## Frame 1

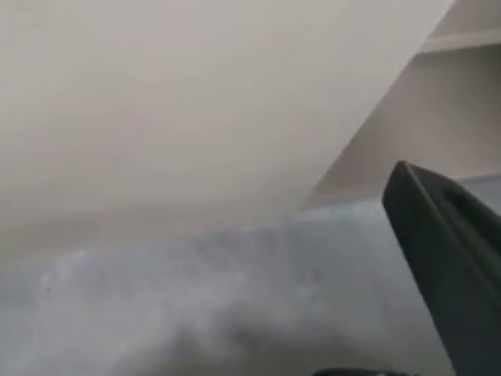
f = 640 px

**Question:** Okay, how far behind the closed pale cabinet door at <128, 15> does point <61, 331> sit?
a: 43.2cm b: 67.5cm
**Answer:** a

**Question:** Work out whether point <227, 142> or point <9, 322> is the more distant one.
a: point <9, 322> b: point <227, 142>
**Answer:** a

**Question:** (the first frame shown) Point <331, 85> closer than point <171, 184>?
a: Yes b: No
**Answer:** a

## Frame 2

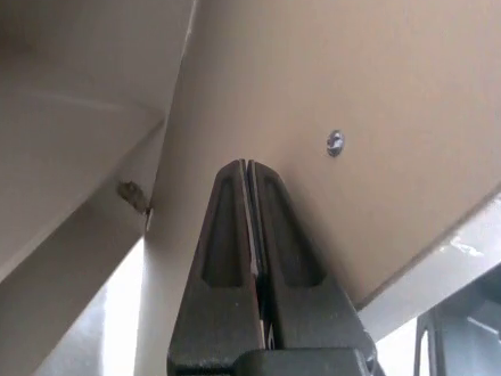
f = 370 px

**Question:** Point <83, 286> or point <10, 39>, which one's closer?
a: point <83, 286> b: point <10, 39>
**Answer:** b

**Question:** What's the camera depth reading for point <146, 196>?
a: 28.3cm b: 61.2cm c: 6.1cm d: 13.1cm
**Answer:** b

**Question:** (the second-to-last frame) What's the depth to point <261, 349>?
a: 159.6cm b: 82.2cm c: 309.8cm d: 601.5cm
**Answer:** b

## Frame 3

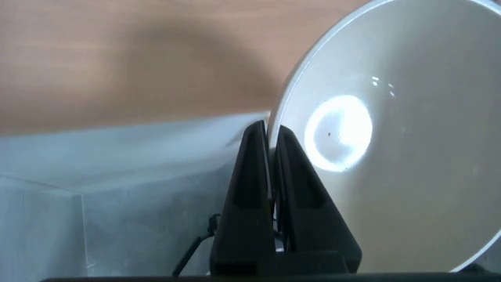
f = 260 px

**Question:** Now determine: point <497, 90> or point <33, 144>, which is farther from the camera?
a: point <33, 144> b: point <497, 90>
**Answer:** a

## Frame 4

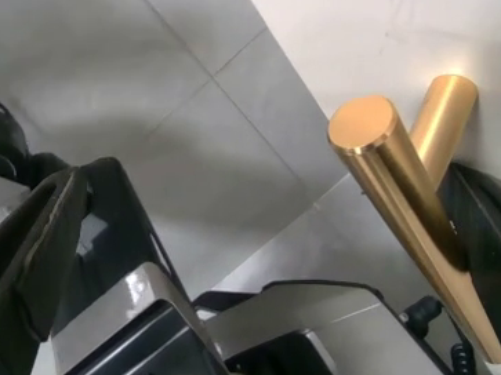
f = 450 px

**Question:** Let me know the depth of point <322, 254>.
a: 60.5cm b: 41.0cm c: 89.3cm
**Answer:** c

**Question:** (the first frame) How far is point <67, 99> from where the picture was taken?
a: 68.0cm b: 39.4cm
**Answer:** b

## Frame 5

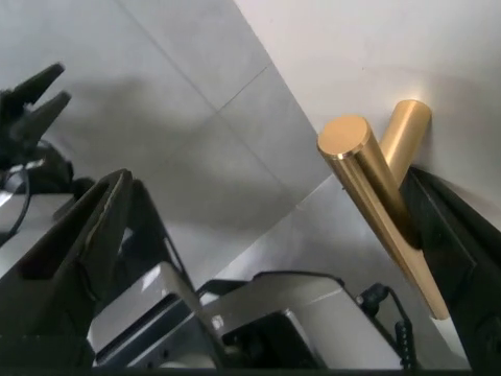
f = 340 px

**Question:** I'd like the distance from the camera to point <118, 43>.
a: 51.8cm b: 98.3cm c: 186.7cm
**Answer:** a

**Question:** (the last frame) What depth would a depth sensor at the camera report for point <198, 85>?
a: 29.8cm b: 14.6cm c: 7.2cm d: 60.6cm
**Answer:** d

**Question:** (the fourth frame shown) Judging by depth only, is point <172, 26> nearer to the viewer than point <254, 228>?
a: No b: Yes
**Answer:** b

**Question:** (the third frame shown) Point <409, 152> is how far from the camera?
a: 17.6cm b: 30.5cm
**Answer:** a

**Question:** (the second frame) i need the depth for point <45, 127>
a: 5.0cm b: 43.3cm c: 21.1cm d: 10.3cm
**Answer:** b

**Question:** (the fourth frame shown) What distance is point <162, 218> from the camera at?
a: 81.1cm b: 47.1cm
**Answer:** a

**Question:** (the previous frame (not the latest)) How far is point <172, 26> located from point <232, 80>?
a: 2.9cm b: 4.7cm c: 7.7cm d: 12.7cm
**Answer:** d

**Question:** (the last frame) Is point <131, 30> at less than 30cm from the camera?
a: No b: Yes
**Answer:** a

